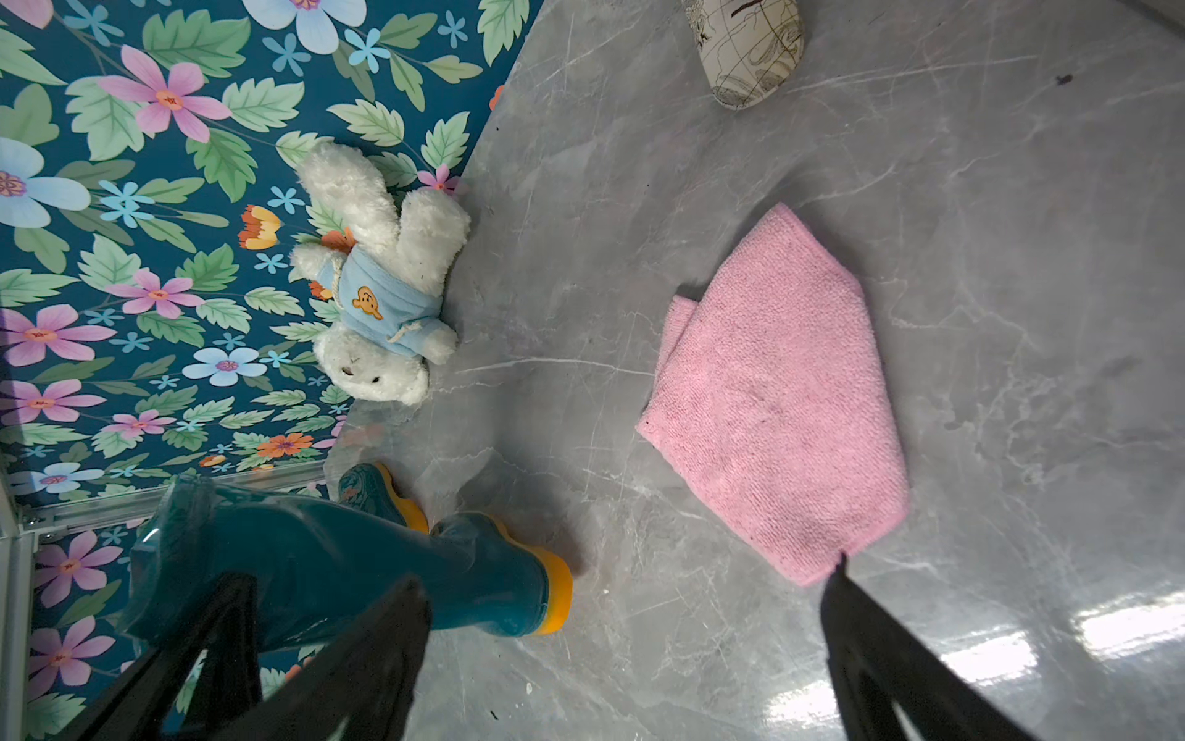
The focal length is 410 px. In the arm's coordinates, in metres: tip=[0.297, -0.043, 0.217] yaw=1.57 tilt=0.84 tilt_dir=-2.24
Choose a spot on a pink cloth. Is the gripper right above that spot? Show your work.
Pink cloth: pixel (767, 418)
Where the gripper would land: (829, 465)
Gap right in the image ≈ -0.033 m
Gap up in the image ≈ 0.022 m
Image right, in the arm's axes = (cos(yaw), sin(yaw)) = (cos(1.57), sin(1.57)) = (0.001, 1.000)
Image up, in the arm's axes = (-sin(yaw), cos(yaw)) = (-1.000, 0.001)
Move = gap right × image right + gap up × image up = -0.033 × (0.001, 1.000) + 0.022 × (-1.000, 0.001) = (-0.022, -0.033) m
New position = tip + move = (0.297, -0.043) + (-0.022, -0.033) = (0.275, -0.076) m
Distance to move = √((-0.022)² + (-0.033)²) = 0.040 m
Lined up (within 0.02 m)? 0.040 ≥ 0.02, so no
